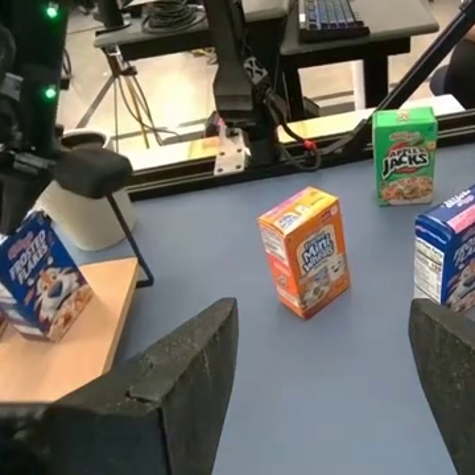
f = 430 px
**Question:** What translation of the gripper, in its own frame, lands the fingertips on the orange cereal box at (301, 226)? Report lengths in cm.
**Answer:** Using the gripper's own axes, the move from the fingertips to the orange cereal box at (301, 226) is 0.3 cm right, 6.7 cm down and 28.1 cm forward.

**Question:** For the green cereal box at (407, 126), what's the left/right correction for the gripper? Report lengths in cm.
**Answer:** For the green cereal box at (407, 126): 13.1 cm right.

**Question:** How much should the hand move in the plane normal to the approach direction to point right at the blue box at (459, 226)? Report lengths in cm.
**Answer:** The sideways and vertical offset from the gripper's axis to the blue box at (459, 226) is 13.4 cm right and 5.4 cm down.

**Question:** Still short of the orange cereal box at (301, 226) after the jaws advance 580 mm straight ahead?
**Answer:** Nope.

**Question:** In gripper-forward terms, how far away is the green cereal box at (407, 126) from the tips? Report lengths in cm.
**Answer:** Roughly 42.3 cm ahead of the tips.

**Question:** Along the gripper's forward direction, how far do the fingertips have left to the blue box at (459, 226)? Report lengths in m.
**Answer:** 0.242 m.

